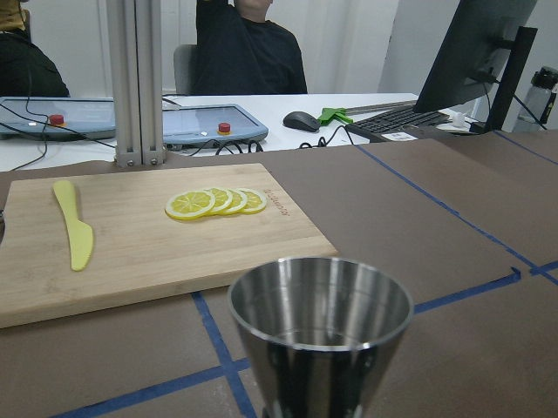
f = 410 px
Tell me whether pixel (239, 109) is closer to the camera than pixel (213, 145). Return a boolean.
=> false
